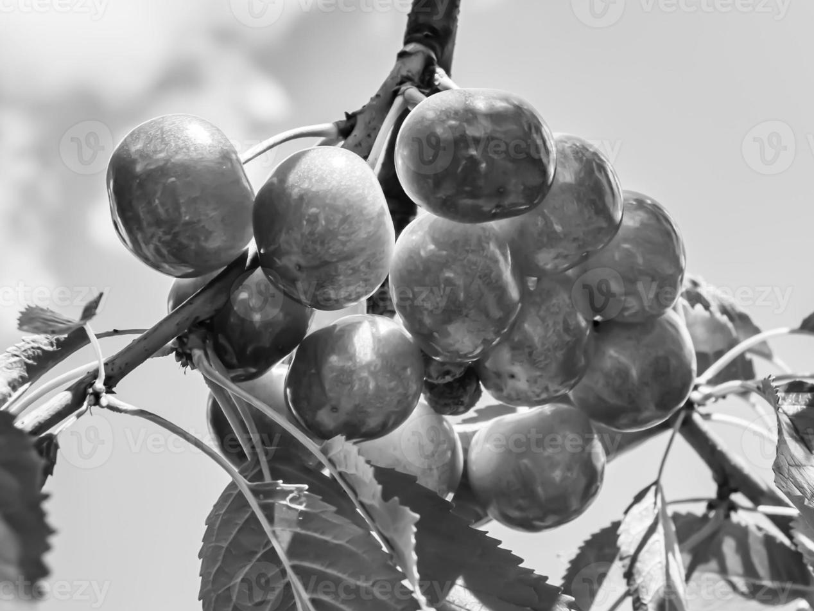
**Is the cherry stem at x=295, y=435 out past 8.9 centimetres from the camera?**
Yep

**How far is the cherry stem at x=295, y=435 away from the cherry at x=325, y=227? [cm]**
Straight line: 2.8 centimetres.

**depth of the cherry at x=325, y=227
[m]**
It's 0.158 metres away.

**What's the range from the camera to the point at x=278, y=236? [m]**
I'd say 0.157 metres.

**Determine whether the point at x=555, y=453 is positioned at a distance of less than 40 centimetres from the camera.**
Yep

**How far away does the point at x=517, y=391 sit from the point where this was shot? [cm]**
I'd estimate 17.5 centimetres.

